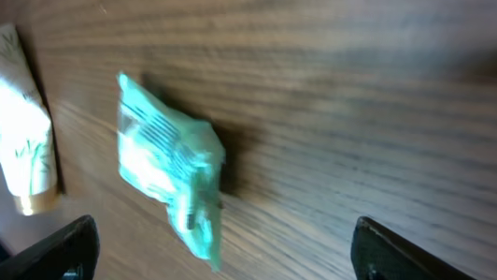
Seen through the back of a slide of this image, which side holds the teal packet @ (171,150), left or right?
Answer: right
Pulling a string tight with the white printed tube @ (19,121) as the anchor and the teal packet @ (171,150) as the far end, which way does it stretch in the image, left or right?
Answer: right
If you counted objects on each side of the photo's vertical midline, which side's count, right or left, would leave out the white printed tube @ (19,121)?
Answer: right
